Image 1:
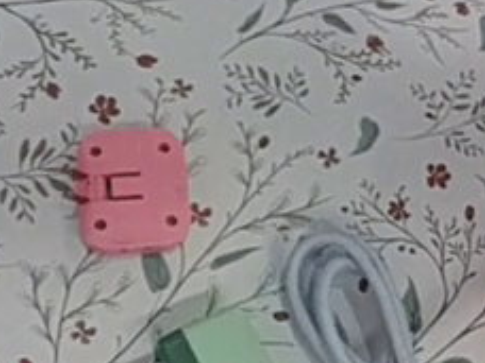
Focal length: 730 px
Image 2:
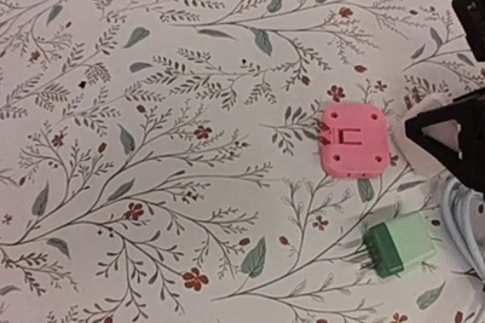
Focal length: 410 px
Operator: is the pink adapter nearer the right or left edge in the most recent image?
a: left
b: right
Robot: b
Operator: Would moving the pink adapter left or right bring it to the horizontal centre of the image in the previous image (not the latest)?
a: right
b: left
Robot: a
